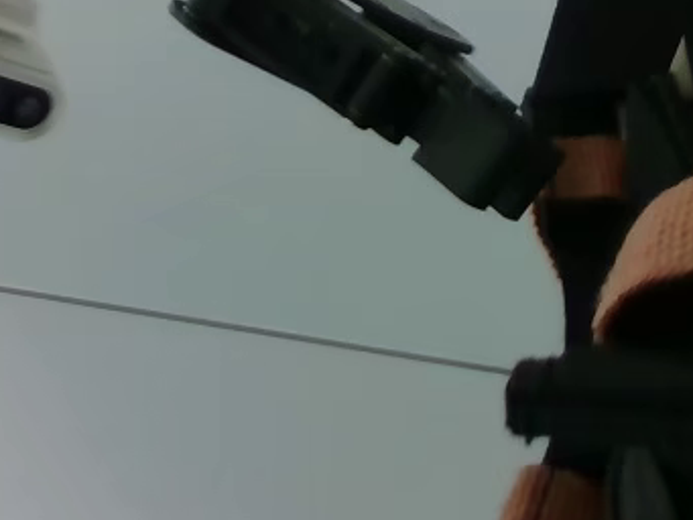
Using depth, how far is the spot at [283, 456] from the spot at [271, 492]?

2.0 centimetres

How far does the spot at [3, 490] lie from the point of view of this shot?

62.9 centimetres

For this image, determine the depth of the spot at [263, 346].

66.3 centimetres

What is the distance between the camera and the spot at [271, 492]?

62.1 centimetres

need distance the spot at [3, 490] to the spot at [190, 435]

10.0 centimetres

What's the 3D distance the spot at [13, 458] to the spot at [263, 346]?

14.3 centimetres

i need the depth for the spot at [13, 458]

63.8 centimetres

